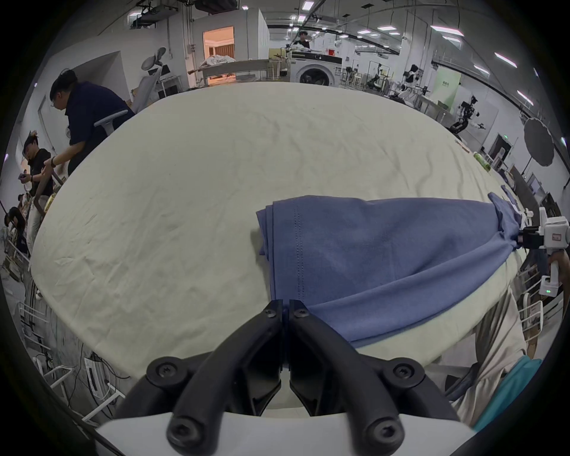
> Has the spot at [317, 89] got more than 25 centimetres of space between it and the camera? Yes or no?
Yes
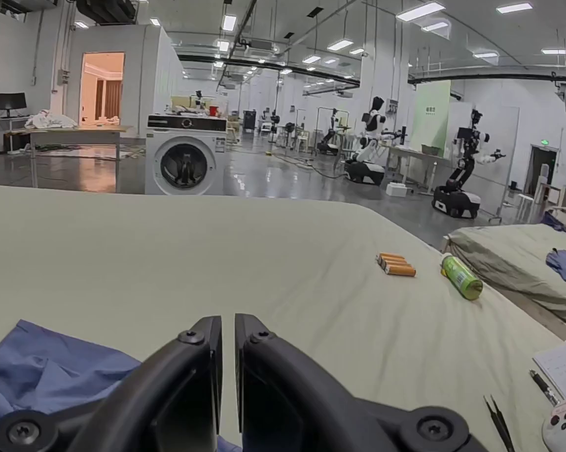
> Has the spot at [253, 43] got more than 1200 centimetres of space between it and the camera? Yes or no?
No
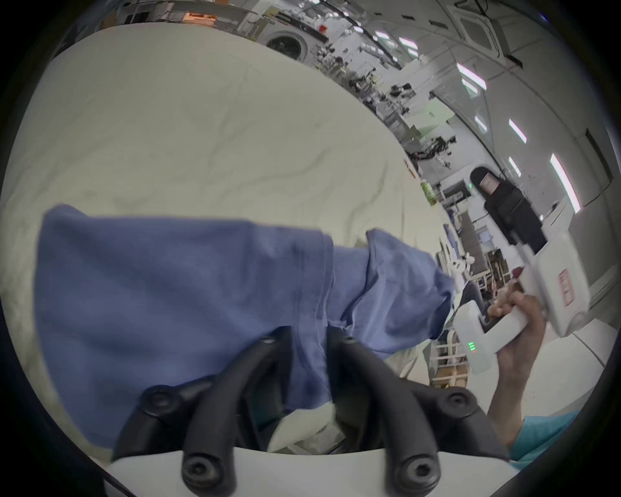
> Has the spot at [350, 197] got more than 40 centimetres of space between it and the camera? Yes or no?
No
